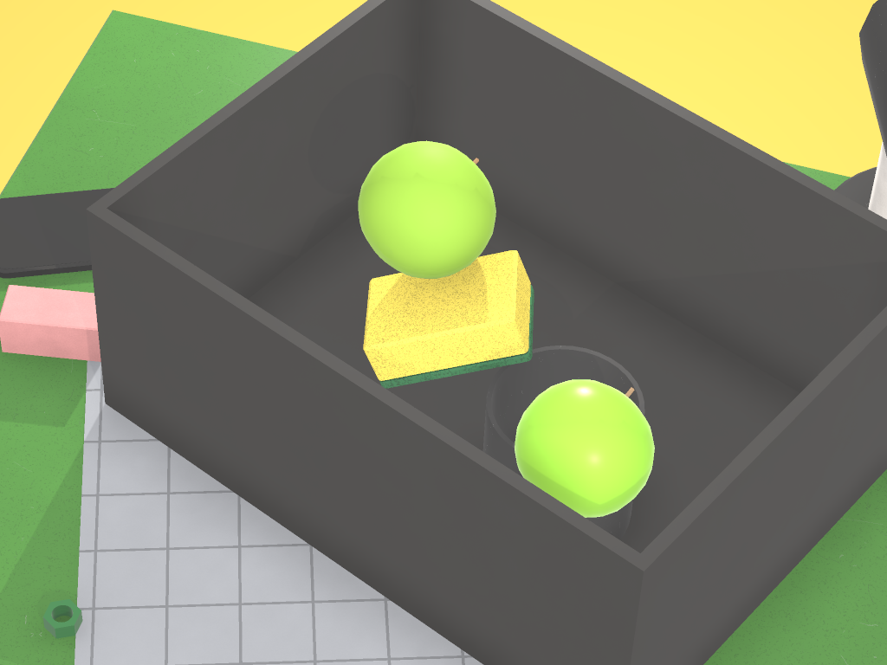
Input: Estimate the camera's range to the block seen at column 49, row 323. Measure in feet.
Output: 5.3
Input: What's the spatial distance between the nut seen at column 59, row 611 and the spot at pixel column 569, row 422 (feet)?
Output: 1.1
Input: Check whether the distance from the camera to the spot at pixel column 16, row 231 is below 3 ft. Write 1 for yes and 0 for no.
Output: 0
Input: how about the nut seen at column 59, row 611, is it farther than 6 ft from the camera
Write 1 for yes and 0 for no.
Output: 0
Input: Estimate the real-world distance between the block seen at column 49, row 323 and the spot at pixel column 556, row 181. Measure in feet.
Output: 1.1
Input: between the spot at pixel column 309, row 37 and the sponge seen at column 449, row 321 which is further from camera
Output: spot at pixel column 309, row 37
Input: Need depth of the spot at pixel column 569, row 422 from the camera. Measure in feet.
Output: 4.6
Input: Tell me how far into the scene the spot at pixel column 556, row 181 sits, measured from the camera. Measure in feet.
Output: 5.5
